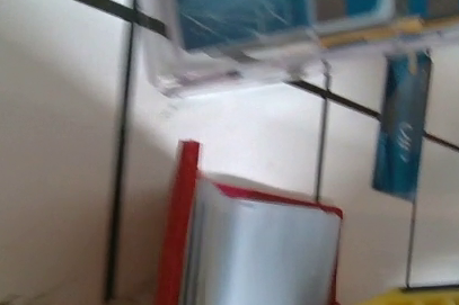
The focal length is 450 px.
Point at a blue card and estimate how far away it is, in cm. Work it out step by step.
Location: (403, 122)
Opposite edges: (393, 195), (410, 57)
Apparent size = sqrt((410 - 393)^2 + (195 - 57)^2) = 139 px
Real size: about 7.6 cm
Distance from the camera = focal length * real size / apparent size = 450 * 7.6 / 139 = 24.6 cm
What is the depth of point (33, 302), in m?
0.115
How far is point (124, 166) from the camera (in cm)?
13.0
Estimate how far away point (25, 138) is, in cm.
11.0
